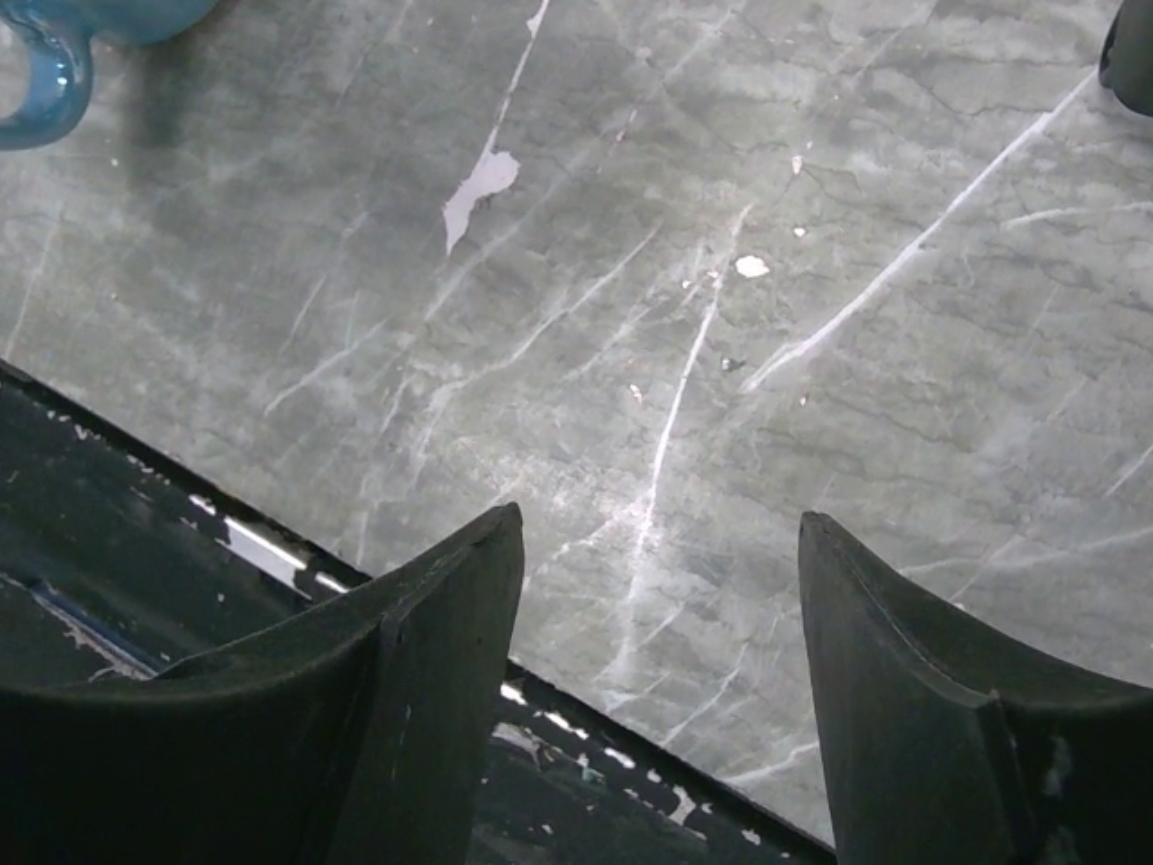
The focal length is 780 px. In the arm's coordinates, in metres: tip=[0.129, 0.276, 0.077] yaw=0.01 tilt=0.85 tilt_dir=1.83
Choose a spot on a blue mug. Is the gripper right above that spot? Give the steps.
Blue mug: at (65, 63)
Going straight down, the gripper lands at: (735, 484)
Gap right in the picture ≈ -0.188 m
Gap up in the picture ≈ 0.119 m
Picture right, in the arm's axes = (cos(yaw), sin(yaw)) = (cos(0.01), sin(0.01)) = (1.000, 0.010)
Picture up, in the arm's axes = (-sin(yaw), cos(yaw)) = (-0.010, 1.000)
Move = gap right * picture right + gap up * picture up = -0.188 * (1.000, 0.010) + 0.119 * (-0.010, 1.000) = (-0.189, 0.117) m
Goal = tip + move = (0.129, 0.276) + (-0.189, 0.117) = (-0.060, 0.393) m
Distance to move = sqrt((-0.189)^2 + 0.117^2) = 0.222 m
Lined up (within 0.02 m)? 0.222 >= 0.02, so no
